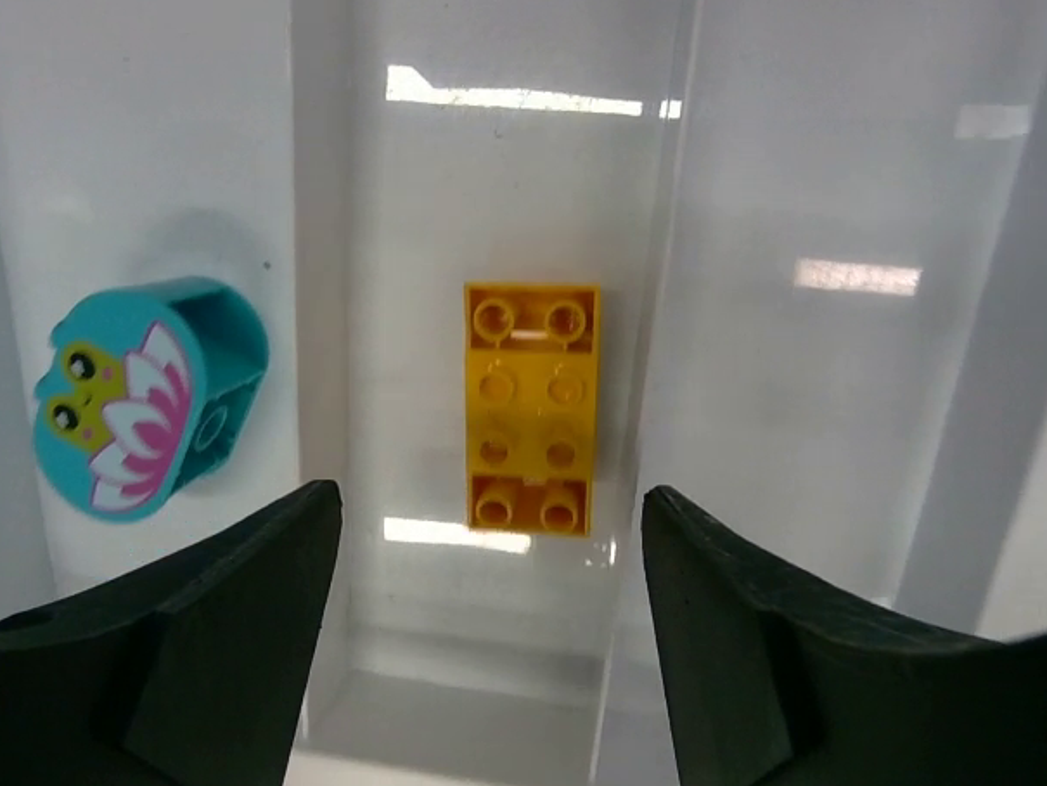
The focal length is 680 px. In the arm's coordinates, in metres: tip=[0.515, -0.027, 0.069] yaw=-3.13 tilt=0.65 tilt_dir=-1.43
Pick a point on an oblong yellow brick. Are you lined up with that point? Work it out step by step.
Oblong yellow brick: at (533, 412)
Spot straight below the gripper: (494, 473)
Offset right in the picture ≈ 0.009 m
Offset up in the picture ≈ 0.016 m
Picture right, in the arm's axes = (cos(yaw), sin(yaw)) = (cos(-3.13), sin(-3.13)) = (-1.000, -0.012)
Picture up, in the arm's axes = (-sin(yaw), cos(yaw)) = (0.012, -1.000)
Move = offset right × picture right + offset up × picture up = 0.009 × (-1.000, -0.012) + 0.016 × (0.012, -1.000) = (-0.009, -0.016) m
New position = tip + move = (0.515, -0.027) + (-0.009, -0.016) = (0.506, -0.043) m
Distance to move = √((-0.009)² + (-0.016)²) = 0.018 m
Lined up (within 0.02 m)? 0.018 < 0.02, so yes
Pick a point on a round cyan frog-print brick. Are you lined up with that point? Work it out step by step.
Round cyan frog-print brick: at (139, 399)
Spot straight below the gripper: (494, 473)
Offset right in the picture ≈ -0.085 m
Offset up in the picture ≈ 0.018 m
Picture right, in the arm's axes = (cos(yaw), sin(yaw)) = (cos(-3.13), sin(-3.13)) = (-1.000, -0.012)
Picture up, in the arm's axes = (-sin(yaw), cos(yaw)) = (0.012, -1.000)
Move = offset right × picture right + offset up × picture up = -0.085 × (-1.000, -0.012) + 0.018 × (0.012, -1.000) = (0.085, -0.017) m
New position = tip + move = (0.515, -0.027) + (0.085, -0.017) = (0.600, -0.044) m
Distance to move = √(0.085² + (-0.017)²) = 0.087 m
Lined up (within 0.02 m)? 0.087 ≥ 0.02, so no
